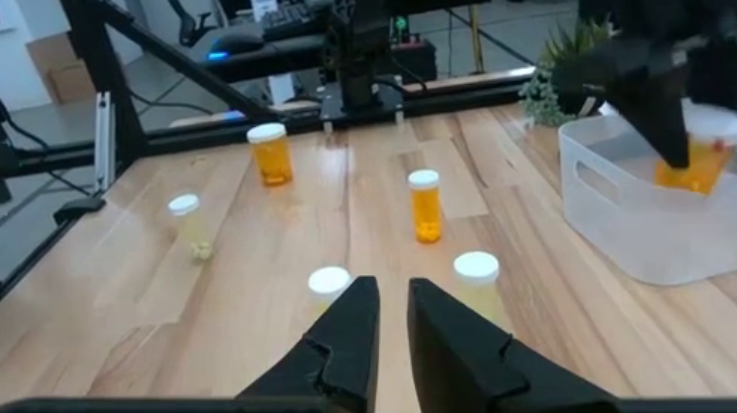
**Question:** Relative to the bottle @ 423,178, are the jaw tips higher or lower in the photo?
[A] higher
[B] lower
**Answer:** B

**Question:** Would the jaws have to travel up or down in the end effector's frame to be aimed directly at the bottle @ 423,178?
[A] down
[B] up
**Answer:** A

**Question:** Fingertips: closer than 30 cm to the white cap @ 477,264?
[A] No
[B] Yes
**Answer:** B

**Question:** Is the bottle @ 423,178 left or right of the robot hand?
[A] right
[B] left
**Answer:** A

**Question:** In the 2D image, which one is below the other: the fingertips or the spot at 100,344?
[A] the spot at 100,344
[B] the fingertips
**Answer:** A

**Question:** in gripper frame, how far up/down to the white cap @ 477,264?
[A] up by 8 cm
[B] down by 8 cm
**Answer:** B

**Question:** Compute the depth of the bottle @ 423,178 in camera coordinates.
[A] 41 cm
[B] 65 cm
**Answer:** A

